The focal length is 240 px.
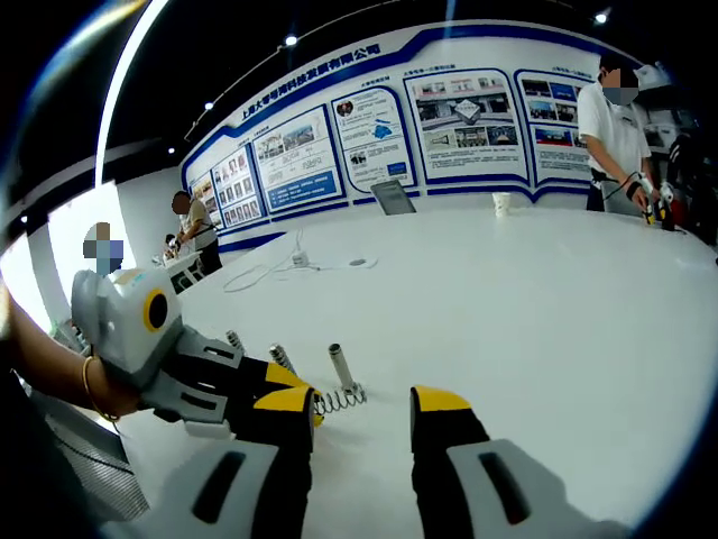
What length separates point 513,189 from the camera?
1.667 meters

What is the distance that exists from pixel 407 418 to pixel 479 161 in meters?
2.125

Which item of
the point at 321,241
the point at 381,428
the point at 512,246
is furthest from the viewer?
the point at 321,241

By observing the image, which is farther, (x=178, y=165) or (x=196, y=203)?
(x=178, y=165)

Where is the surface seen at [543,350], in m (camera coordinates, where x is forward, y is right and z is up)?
(0.191, 0.195, -0.079)

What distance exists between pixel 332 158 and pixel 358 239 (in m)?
1.864

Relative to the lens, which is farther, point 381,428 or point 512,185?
point 512,185

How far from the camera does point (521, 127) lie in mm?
1367

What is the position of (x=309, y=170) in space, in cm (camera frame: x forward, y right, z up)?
(240.4, -60.6, 120.3)

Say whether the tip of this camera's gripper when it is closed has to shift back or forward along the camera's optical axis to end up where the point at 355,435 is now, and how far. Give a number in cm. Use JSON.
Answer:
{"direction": "forward", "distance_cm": 4.3}

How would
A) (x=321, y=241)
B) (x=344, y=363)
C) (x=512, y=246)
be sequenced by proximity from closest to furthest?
(x=344, y=363)
(x=512, y=246)
(x=321, y=241)

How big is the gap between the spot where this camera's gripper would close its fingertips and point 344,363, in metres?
0.084

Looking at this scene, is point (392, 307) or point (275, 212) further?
point (275, 212)

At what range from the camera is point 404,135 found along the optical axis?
1.848 meters

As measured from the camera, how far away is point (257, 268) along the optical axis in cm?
73.2

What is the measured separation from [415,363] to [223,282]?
687 millimetres

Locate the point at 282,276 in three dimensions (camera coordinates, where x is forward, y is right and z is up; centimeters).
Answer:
(59.4, -21.2, 0.2)

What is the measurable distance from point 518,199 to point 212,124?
4.259m

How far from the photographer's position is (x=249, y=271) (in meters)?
0.721

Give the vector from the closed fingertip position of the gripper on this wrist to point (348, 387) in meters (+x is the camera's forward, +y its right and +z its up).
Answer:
(0.090, -0.019, -0.047)

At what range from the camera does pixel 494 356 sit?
211 mm

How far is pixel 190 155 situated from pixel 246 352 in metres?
4.790

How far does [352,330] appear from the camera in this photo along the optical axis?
0.317m

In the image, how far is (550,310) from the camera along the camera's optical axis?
0.243 m

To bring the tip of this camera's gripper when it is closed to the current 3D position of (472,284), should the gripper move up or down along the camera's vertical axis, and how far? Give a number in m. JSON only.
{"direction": "up", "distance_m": 0.050}

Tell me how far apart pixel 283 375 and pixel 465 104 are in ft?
7.377

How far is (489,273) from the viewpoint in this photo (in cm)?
37.8
